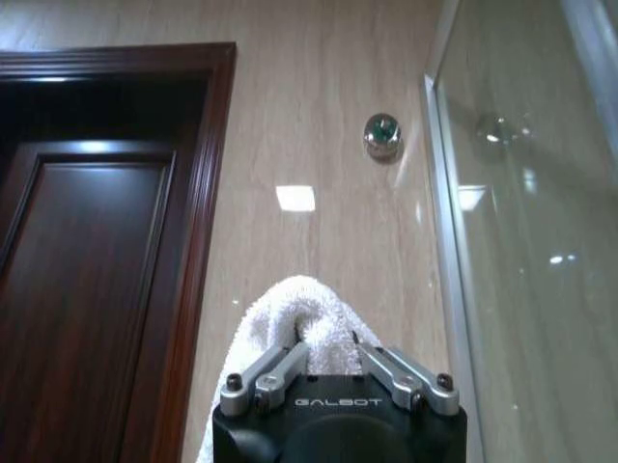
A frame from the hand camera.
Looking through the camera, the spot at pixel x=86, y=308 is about 78.8 cm away.
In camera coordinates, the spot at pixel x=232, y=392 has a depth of 12.1 cm.
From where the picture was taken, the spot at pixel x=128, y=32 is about 96.3 cm away.
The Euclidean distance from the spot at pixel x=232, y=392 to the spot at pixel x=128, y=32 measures 112.9 cm.
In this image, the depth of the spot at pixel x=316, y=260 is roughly 69.0 cm.
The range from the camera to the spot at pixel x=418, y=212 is 70.6 cm.
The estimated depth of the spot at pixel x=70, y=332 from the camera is 77.1 cm.
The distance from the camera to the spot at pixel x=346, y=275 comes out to 67.5 cm.
